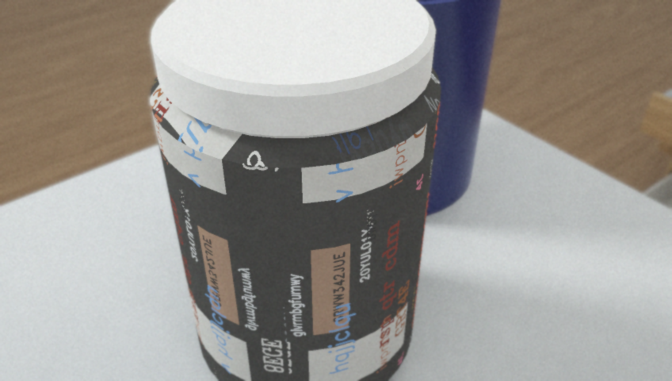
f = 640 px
the camera and the jar located at 298,178 more than 10 cm apart?
A) No
B) Yes
B
The spot at 584,59 and the spot at 308,315: which of them is farther from the lens?
A) the spot at 584,59
B) the spot at 308,315
A
How far is the spot at 150,62 from me, looking through this camera?
A) 184.2 cm
B) 266.5 cm
C) 127.2 cm
A
